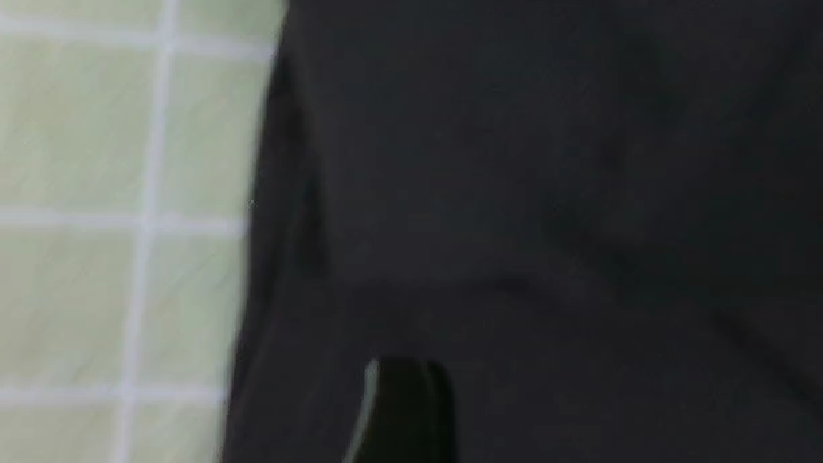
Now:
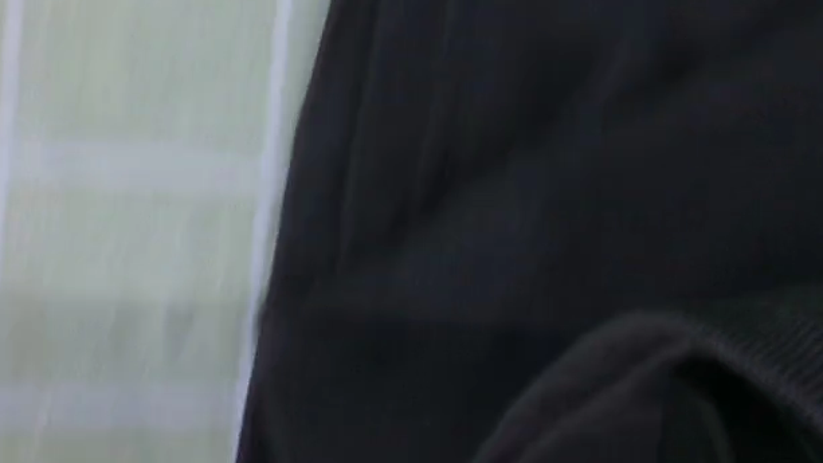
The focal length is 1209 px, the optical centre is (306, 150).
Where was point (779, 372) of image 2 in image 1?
on the gripper
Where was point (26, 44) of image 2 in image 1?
[162, 151]
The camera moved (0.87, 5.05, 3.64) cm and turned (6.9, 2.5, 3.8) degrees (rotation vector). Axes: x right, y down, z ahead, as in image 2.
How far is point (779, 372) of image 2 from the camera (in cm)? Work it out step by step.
In image 1: it moves with the camera, so can't triangulate
Depth by eye ≈ 10.5 cm
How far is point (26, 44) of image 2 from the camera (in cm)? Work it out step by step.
In image 1: (162, 151)
Lens distortion: small
With the camera's turn undone = (162, 151) rotated by (-6.9, -2.5, -3.8) degrees = (112, 309)
Parallax in y = 309 − 44 = 265 px
Pixels from centre = 309 − 150 = 159 px
Depth = (focal length × move down − pixels from centre × move ahead) / parallax = (1209 × 5.05 − 159 × 3.64) / 265 = (6105.45 − 578.76) / 265 = 5526.69 / 265 = 20.9 cm
